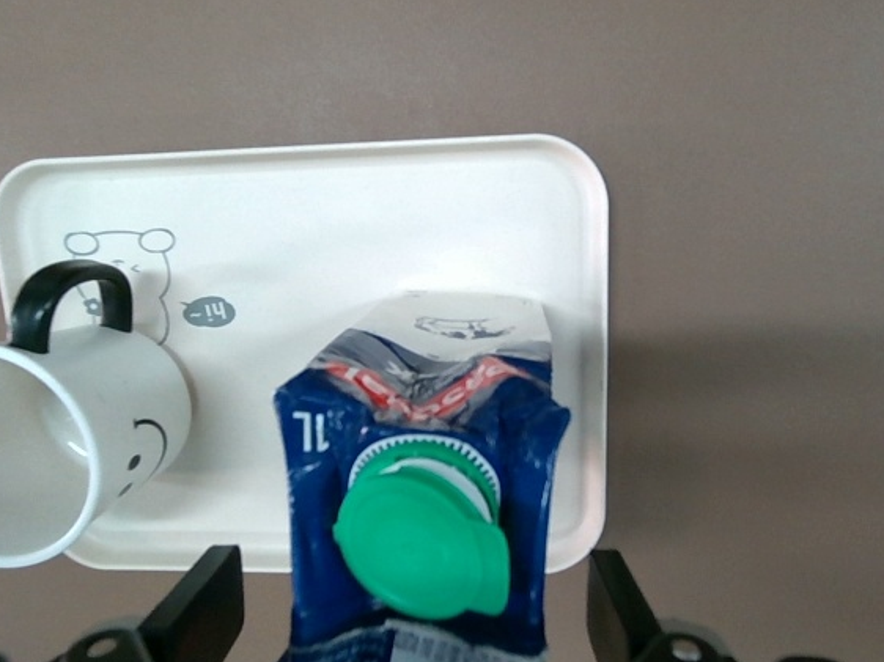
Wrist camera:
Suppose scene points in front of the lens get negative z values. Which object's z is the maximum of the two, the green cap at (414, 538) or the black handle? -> the green cap
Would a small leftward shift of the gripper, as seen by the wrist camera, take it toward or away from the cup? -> toward
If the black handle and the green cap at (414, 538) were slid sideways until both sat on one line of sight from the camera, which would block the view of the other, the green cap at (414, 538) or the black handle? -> the green cap
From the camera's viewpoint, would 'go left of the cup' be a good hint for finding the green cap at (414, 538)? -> no
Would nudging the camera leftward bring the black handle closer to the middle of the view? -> yes
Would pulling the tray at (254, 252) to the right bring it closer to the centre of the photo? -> yes
